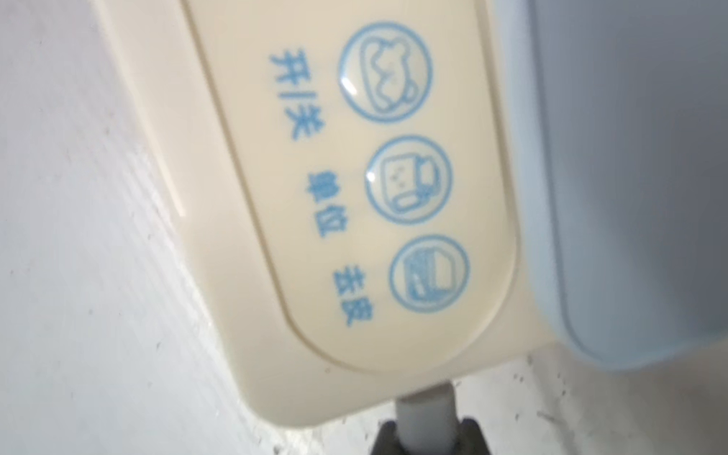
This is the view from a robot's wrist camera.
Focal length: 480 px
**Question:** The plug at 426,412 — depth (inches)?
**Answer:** 3.3

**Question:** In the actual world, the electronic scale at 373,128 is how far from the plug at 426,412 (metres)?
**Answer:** 0.046

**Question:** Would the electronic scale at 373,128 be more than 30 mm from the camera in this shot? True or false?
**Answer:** true

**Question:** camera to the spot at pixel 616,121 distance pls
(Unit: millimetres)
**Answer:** 58

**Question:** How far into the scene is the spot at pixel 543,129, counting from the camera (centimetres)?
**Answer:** 5.8

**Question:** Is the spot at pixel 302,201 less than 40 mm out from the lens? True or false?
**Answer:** false

